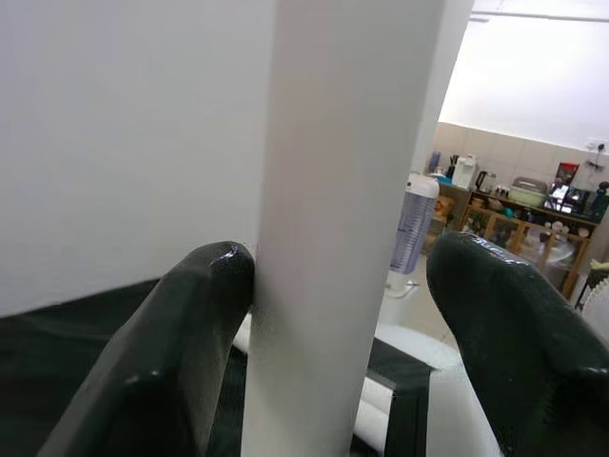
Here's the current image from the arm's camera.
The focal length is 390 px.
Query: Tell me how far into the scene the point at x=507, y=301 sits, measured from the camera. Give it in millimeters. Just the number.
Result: 69
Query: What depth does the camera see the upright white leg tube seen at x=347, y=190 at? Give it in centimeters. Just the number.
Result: 7.6
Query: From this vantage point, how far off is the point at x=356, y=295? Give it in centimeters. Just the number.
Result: 8.4
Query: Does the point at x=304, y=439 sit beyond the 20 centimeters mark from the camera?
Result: no
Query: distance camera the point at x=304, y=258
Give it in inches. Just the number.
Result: 3.2
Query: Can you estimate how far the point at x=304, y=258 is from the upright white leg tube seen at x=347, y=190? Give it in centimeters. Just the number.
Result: 1.7
